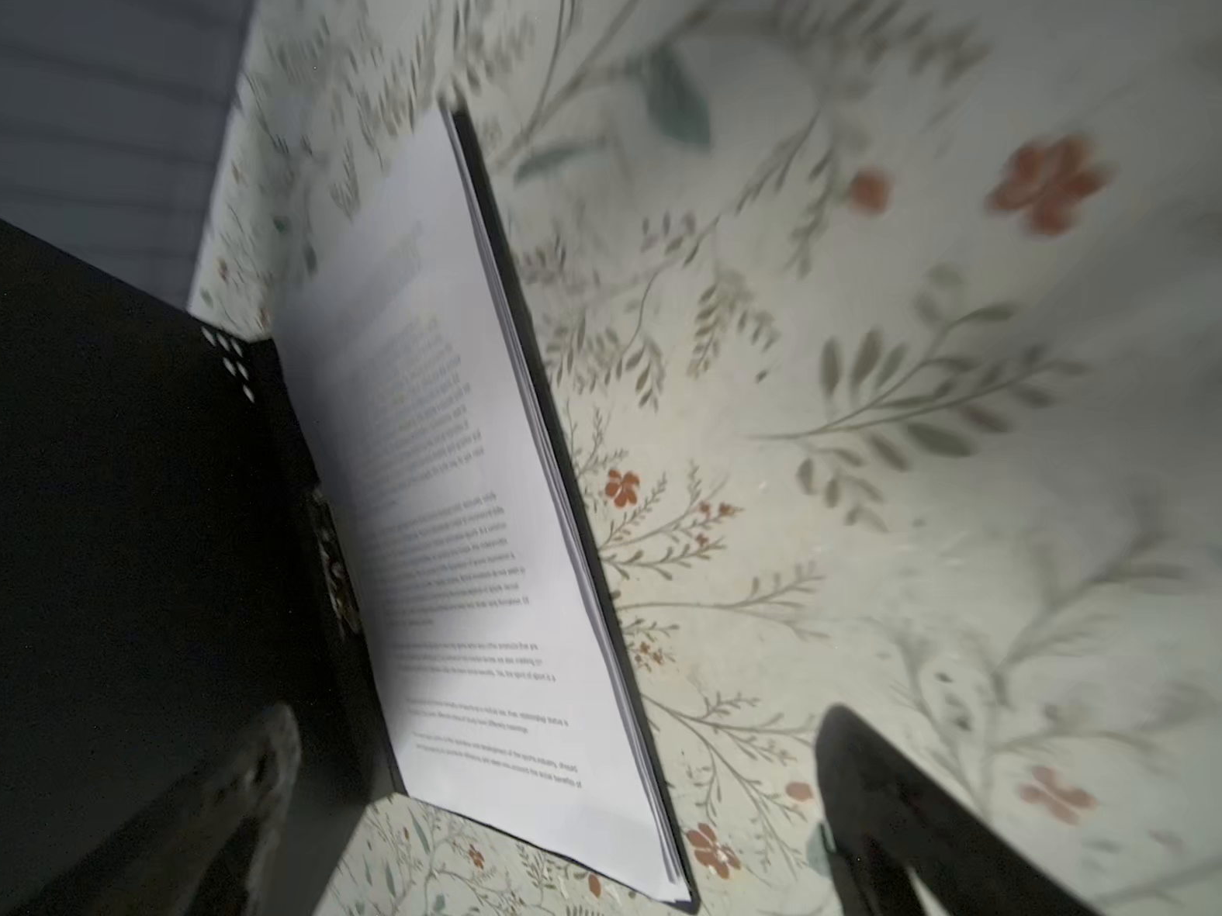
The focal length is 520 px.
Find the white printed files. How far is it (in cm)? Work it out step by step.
Location: (469, 509)
Opposite edges: (360, 210), (552, 851)
Apparent span = √((552 - 360)² + (851 - 210)²) = 669 px
True span ≈ 31.4 cm
Distance from the camera = focal length × true span / apparent span = 520 × 31.4 / 669 = 24.4 cm
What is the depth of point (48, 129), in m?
0.36
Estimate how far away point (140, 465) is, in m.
0.24
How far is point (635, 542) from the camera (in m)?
0.19
